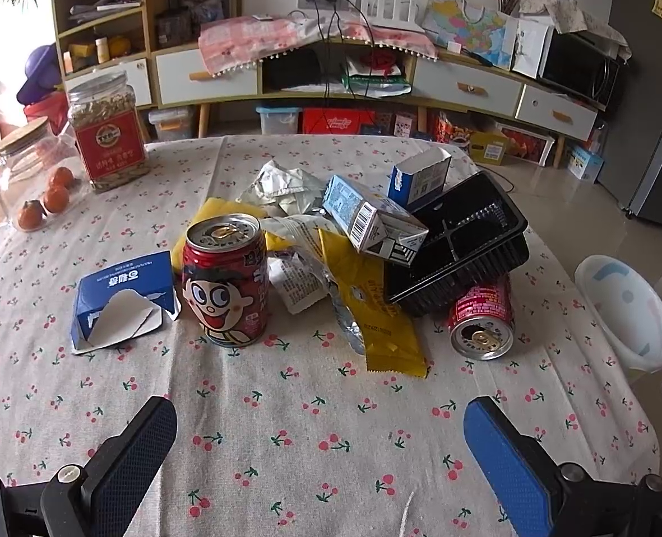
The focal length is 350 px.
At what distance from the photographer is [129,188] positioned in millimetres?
418

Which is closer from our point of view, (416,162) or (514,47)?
(416,162)

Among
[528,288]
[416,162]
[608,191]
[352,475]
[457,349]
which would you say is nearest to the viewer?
[352,475]

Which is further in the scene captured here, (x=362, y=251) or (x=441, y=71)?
(x=441, y=71)

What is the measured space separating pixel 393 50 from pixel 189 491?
1492mm

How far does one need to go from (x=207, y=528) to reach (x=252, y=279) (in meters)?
0.168

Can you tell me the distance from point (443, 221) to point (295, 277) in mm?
145

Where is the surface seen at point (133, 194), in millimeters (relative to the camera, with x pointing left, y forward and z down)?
(269, 408, -108)

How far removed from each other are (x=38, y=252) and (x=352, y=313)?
1.301ft

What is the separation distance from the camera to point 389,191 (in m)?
0.389

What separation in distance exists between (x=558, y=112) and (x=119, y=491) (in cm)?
186.3

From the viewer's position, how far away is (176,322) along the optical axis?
26.3 centimetres

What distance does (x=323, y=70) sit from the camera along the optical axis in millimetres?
1234

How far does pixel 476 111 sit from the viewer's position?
1.294m

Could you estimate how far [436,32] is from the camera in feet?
3.873

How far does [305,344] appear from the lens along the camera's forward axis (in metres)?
0.266

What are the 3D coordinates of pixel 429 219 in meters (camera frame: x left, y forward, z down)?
(-0.095, 0.321, -0.048)

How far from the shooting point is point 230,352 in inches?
10.01

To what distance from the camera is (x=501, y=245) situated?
0.223 meters

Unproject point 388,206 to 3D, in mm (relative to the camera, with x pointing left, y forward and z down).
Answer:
(-49, 286, -53)

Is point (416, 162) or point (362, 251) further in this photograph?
point (416, 162)

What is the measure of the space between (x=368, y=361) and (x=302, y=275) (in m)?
0.096

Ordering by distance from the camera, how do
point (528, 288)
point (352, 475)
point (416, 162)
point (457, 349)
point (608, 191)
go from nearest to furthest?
point (352, 475), point (457, 349), point (528, 288), point (416, 162), point (608, 191)
